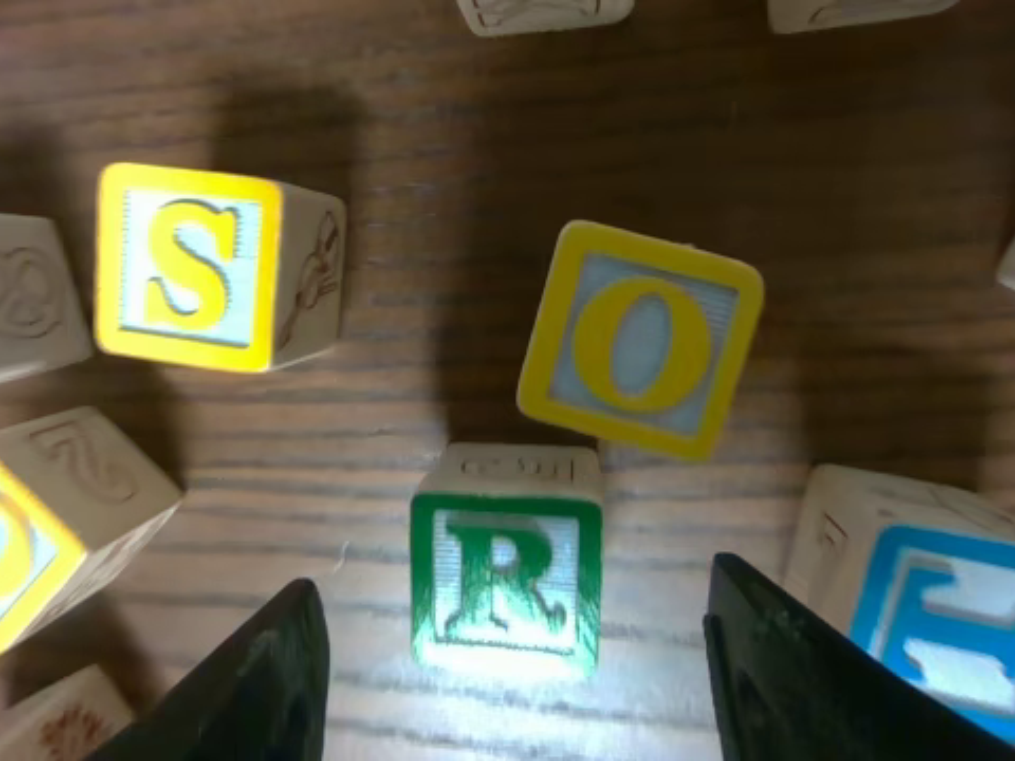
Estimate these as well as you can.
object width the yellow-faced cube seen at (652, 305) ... 3.0cm
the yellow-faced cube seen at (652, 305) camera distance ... 9.8cm
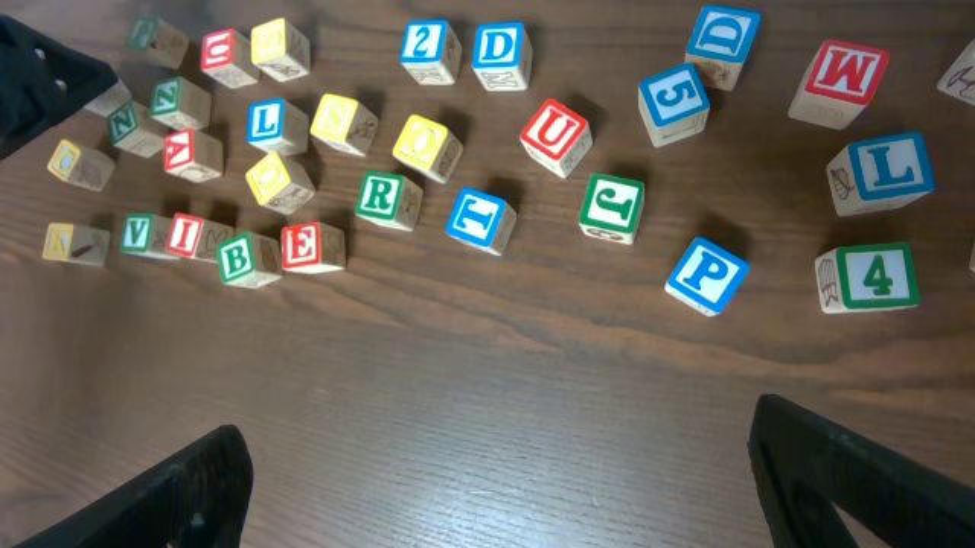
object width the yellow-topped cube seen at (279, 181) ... 4.0cm
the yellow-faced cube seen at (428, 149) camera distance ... 30.9cm
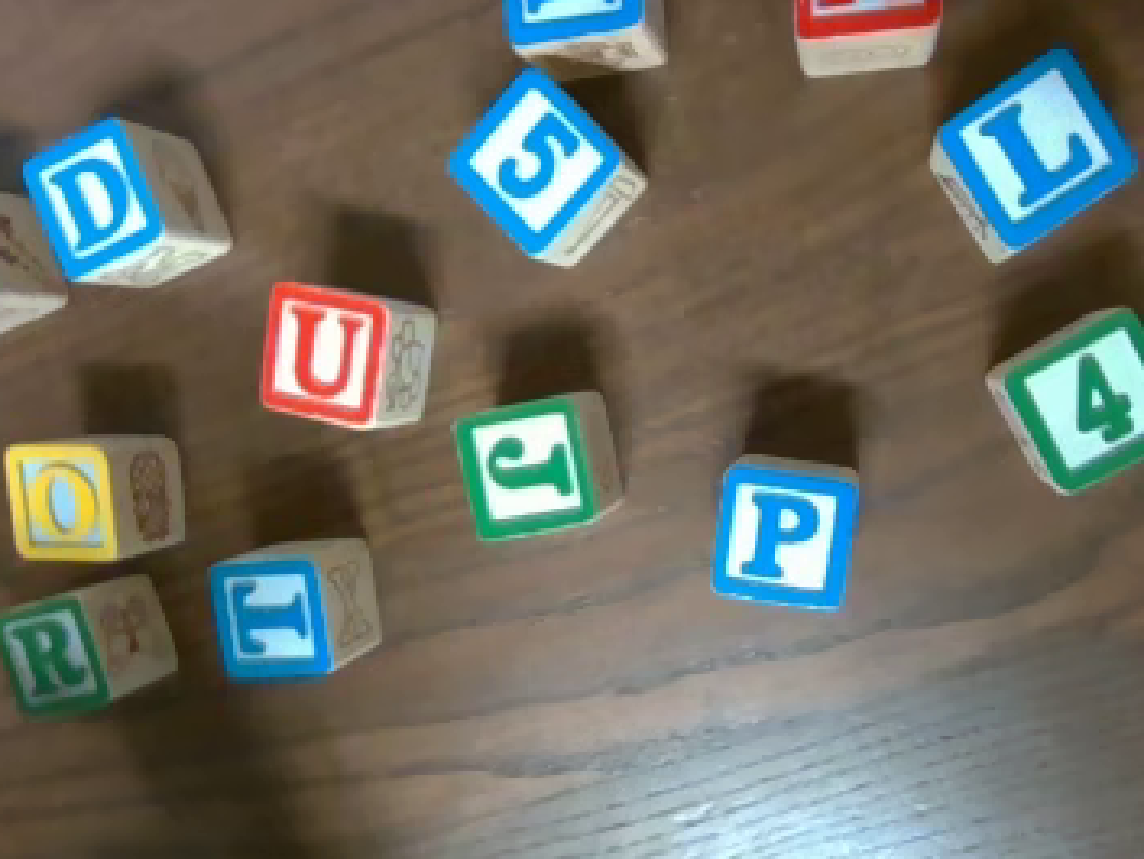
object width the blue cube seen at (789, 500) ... 3.0cm
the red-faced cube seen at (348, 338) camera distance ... 24.7cm
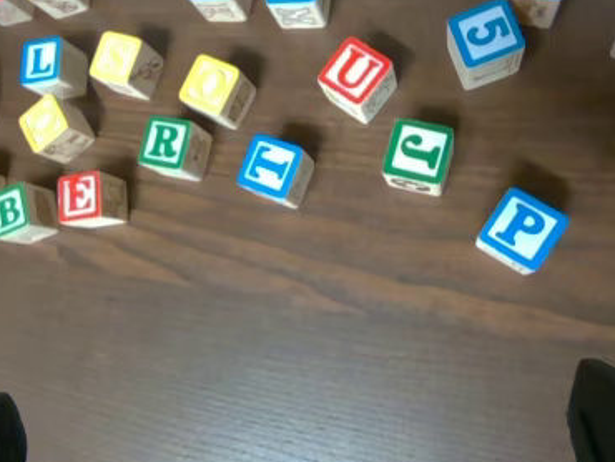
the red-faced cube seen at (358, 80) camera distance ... 28.5cm
